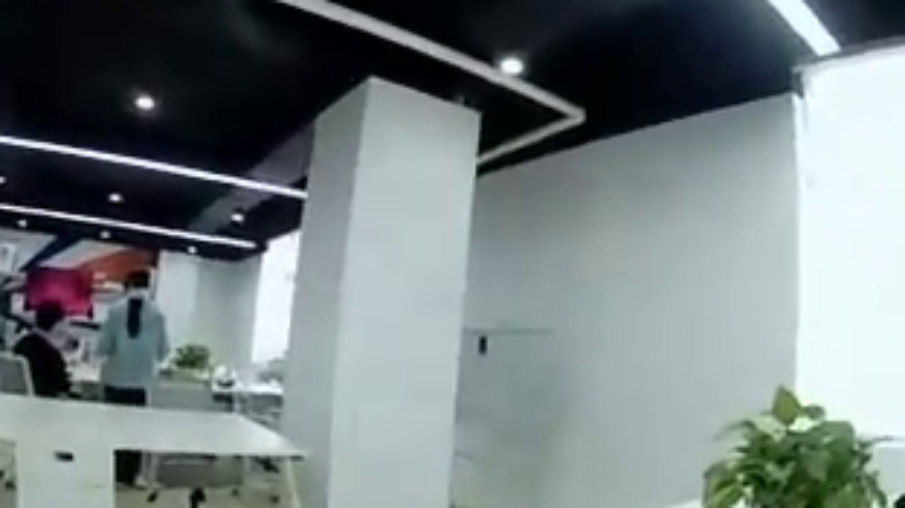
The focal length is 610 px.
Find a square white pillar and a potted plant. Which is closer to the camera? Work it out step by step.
Square white pillar: at (372, 355), depth ≈ 285.0 cm
Potted plant: at (799, 468), depth ≈ 104.6 cm
Comparison: 104.6 < 285.0
Answer: potted plant
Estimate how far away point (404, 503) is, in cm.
292.6
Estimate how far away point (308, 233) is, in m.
3.15
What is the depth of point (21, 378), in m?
2.90
